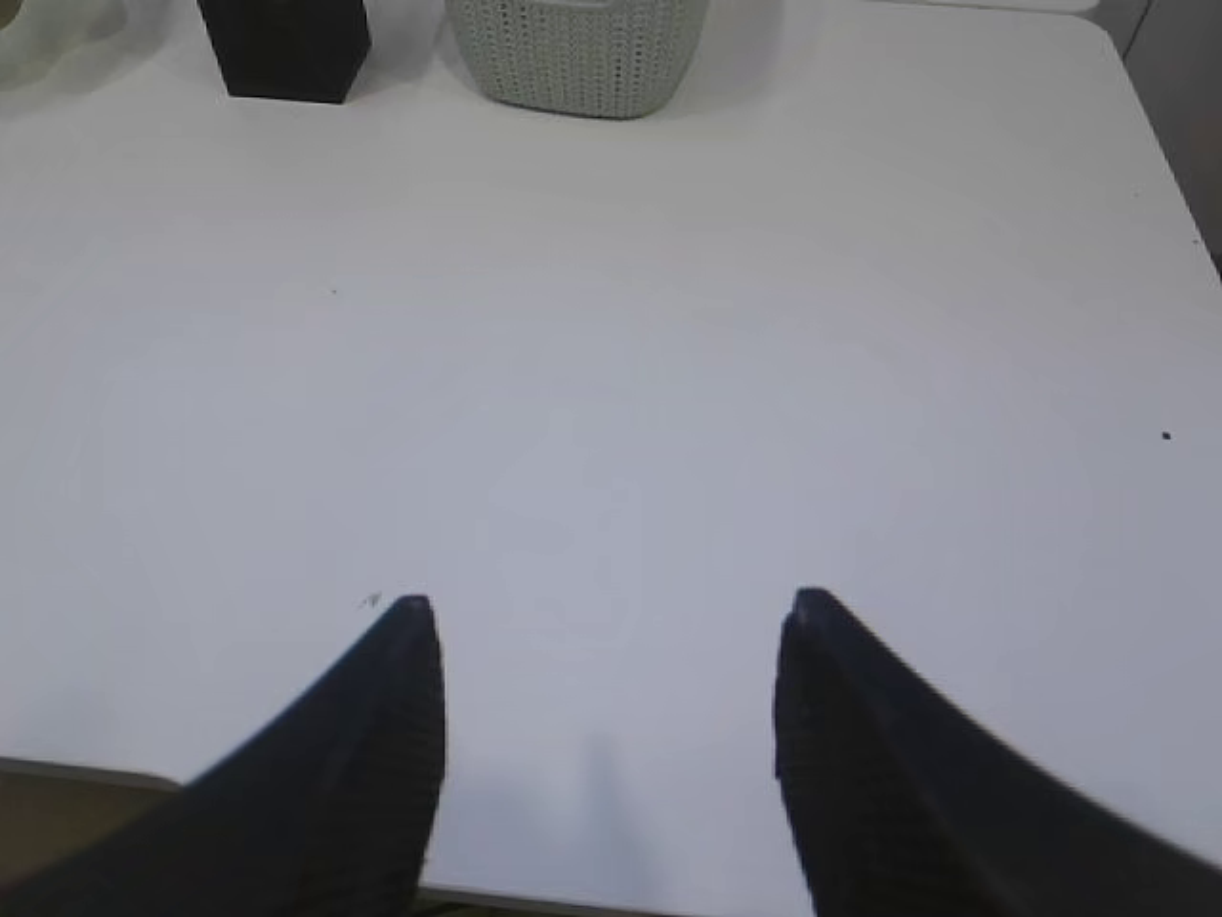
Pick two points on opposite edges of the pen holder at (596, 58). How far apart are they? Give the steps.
Physical span: about 13.2 cm
Edges: (464, 59), (690, 59)
Apparent span = 690 - 464 = 226 px
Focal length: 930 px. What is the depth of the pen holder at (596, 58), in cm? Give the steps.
Depth = focal length * physical span / apparent span = 930 * 13.2 / 226 = 54.3 cm
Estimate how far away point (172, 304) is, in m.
0.461
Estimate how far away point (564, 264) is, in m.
0.484
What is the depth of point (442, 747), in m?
0.117
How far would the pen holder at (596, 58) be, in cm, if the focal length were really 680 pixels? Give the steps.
Depth = focal length * physical span / apparent span = 680 * 13.2 / 226 = 39.7 cm
